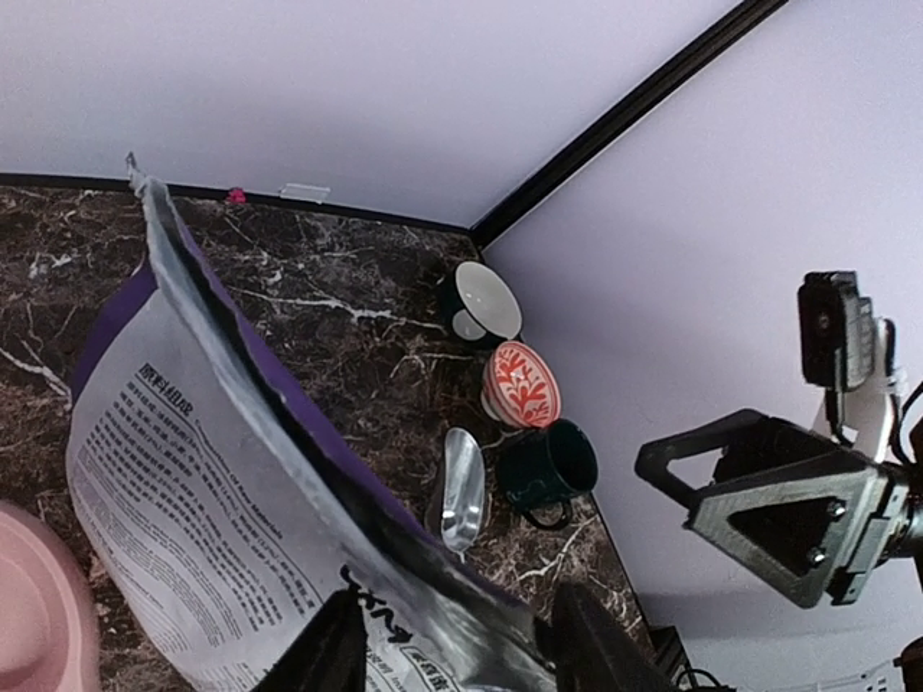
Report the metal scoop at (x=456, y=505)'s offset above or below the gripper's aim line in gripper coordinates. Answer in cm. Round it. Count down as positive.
23
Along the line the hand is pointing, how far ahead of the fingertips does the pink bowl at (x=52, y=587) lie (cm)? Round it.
6
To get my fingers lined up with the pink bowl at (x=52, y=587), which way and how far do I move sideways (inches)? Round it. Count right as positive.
-9
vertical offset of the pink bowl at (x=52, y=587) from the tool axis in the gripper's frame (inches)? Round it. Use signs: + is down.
5
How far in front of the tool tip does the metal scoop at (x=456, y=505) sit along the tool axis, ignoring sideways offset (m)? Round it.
0.29
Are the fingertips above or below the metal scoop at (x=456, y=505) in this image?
below
